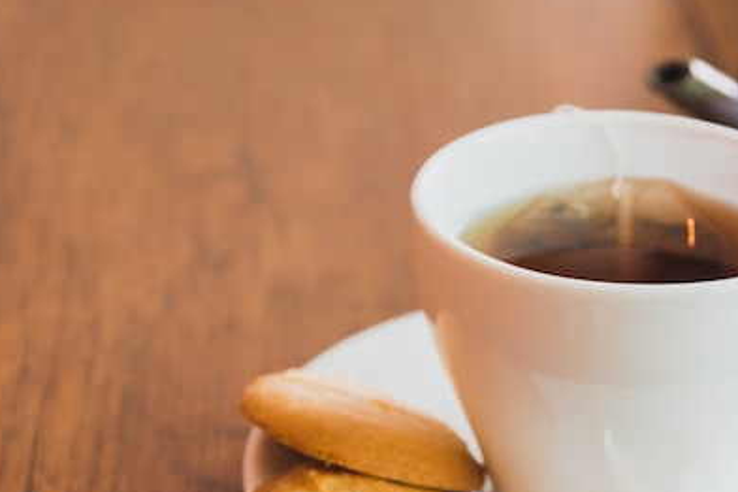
From one end to the other, the round cookie at (360, 430) is roughly 5cm.
The z-distance from the camera to the round cookie at (360, 430) is 48cm.
From the lens, the white ceramic cup at (642, 353) is about 45cm away.
